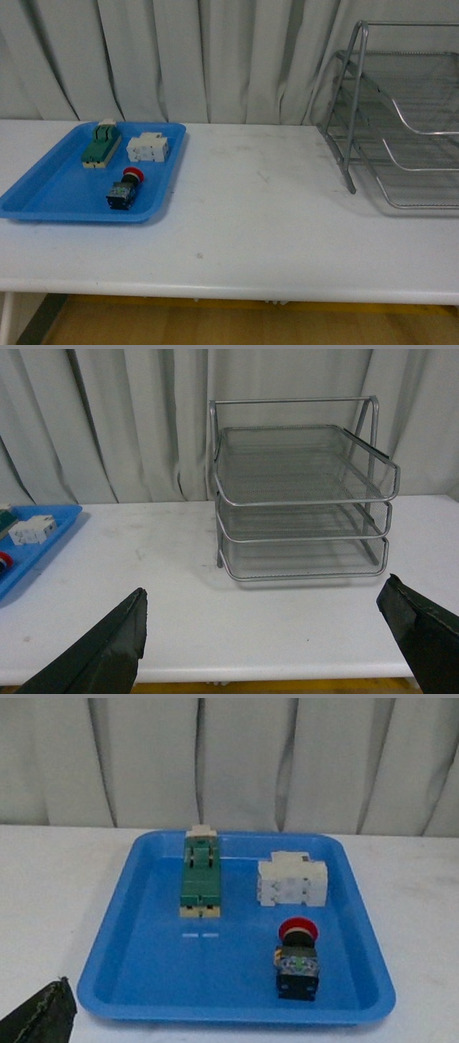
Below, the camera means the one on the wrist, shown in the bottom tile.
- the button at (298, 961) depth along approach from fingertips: 28.9 centimetres
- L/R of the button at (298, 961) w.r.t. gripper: Right
